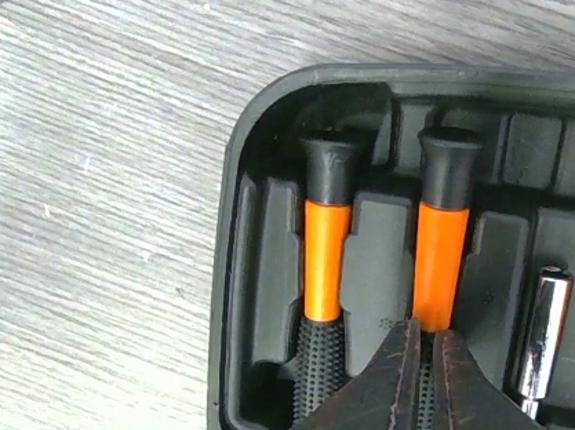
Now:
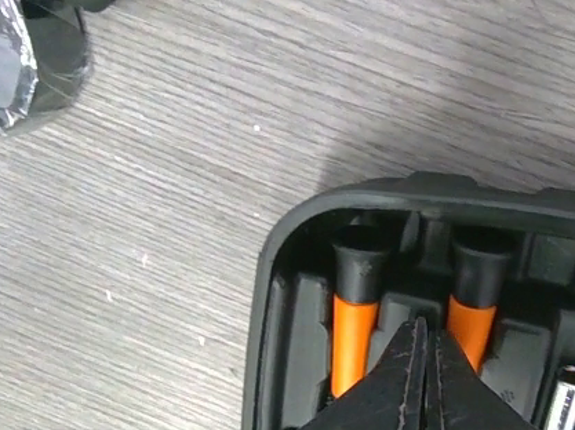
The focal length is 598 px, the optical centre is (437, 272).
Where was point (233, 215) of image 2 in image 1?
[181, 107]
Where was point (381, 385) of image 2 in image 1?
on the gripper
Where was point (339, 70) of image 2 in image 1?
out of view
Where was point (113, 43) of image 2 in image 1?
out of view
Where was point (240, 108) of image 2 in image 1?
out of view
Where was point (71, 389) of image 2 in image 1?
[2, 327]
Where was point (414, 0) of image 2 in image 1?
out of view
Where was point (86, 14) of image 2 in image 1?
out of view
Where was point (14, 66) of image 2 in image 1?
out of view
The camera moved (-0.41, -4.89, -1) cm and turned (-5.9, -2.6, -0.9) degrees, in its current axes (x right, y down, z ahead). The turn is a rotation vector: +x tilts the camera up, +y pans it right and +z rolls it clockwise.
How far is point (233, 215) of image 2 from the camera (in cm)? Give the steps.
In image 1: (181, 107)
Lens distortion: small
With the camera's turn undone = (181, 107) rotated by (5.9, 2.6, 0.9) degrees = (207, 38)
Disparity in y = 38 - 215 = -177 px
Pixels from centre = 38 - 272 = -234 px
Depth = (focal length * move down - pixels from centre * move ahead) / disparity = (598 * (-4.89) - (-234) * (-1)) / (-177) = (-2924.22 - 234) / (-177) = -3158.22 / (-177) = 17.8 cm
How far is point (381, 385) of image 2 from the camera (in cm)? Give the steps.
In image 1: it moves with the camera, so can't triangulate
Depth by eye ≈ 10.1 cm
